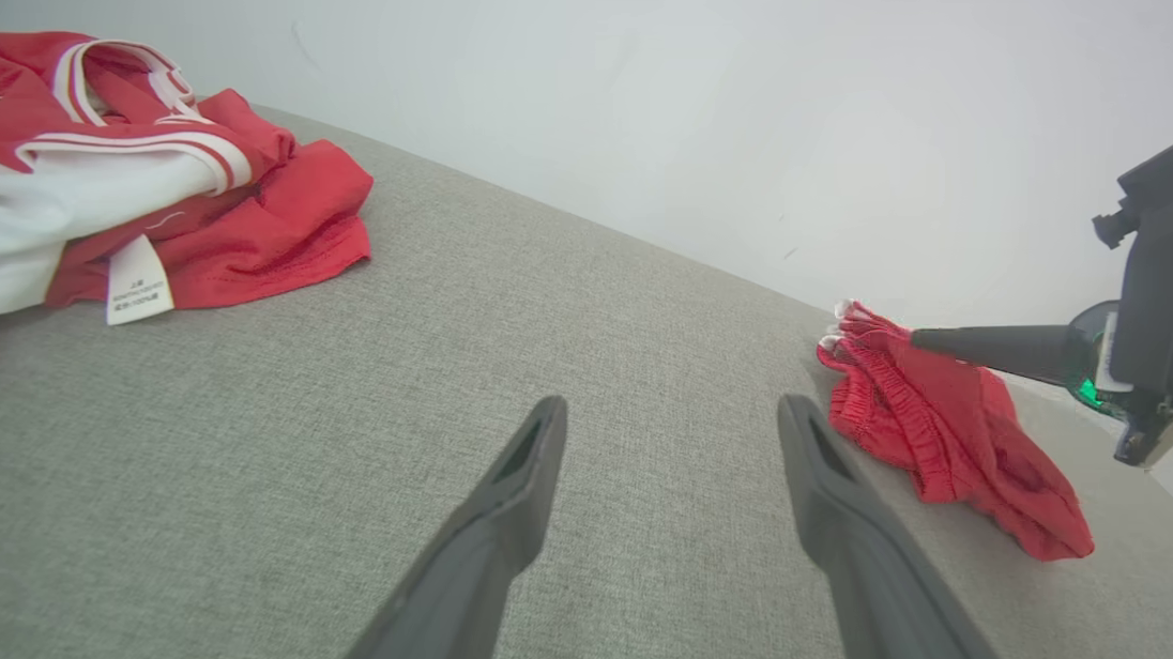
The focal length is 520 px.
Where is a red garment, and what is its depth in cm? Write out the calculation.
Position in the image: (924, 409)
Opposite edges: (837, 341), (1093, 545)
Size in the image = sqrt((1093 - 837)**2 + (545 - 341)**2) = 327 px
Real size ~ 19.2 cm
Distance from the camera = focal length * real size / size in the image = 520 * 19.2 / 327 = 30.5 cm
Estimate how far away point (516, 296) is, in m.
0.305
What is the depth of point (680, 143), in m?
0.586
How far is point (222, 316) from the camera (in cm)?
21.9
